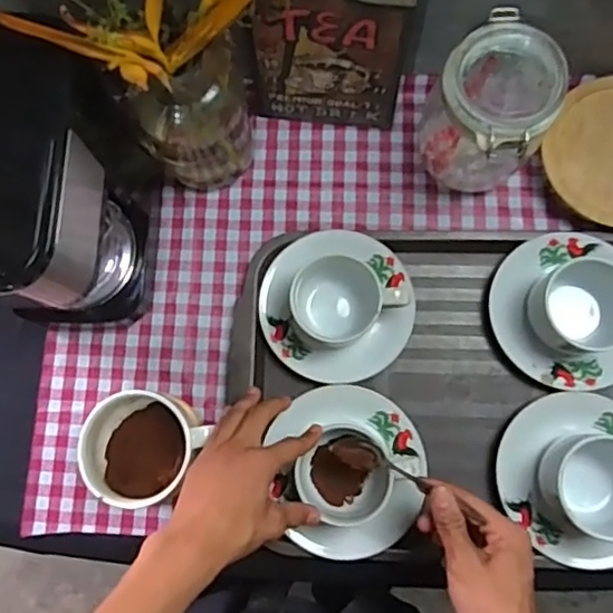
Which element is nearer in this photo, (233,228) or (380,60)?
(380,60)

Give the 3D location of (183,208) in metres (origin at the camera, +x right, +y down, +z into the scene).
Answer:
(-0.130, -0.104, 0.652)

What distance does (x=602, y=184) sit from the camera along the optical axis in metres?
0.603

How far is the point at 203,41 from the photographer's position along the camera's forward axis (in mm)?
441

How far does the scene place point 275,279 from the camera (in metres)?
0.621

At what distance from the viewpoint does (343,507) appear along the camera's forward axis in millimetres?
581

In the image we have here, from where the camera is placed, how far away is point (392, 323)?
608 mm

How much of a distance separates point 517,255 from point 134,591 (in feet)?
1.428

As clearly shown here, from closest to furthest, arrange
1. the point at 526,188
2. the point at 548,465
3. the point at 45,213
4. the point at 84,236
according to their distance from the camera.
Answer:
1. the point at 45,213
2. the point at 84,236
3. the point at 548,465
4. the point at 526,188

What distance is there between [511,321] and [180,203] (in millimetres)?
352

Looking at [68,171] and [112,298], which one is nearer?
[68,171]

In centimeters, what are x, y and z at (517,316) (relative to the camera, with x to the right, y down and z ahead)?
(19.8, 0.8, 60.3)

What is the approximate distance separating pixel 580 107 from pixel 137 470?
0.544 metres

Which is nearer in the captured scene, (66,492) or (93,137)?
(93,137)

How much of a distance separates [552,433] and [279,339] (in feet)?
0.859

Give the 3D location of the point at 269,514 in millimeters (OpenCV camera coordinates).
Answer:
(-28, 153, 478)

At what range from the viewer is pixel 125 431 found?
59.2 centimetres

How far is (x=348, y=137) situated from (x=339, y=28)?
0.522ft

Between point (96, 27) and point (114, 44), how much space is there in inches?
0.62

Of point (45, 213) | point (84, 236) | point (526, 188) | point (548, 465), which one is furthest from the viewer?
point (526, 188)

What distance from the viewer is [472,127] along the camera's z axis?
50.1 centimetres

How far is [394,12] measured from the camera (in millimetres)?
483

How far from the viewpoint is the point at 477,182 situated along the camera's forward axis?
0.623 m
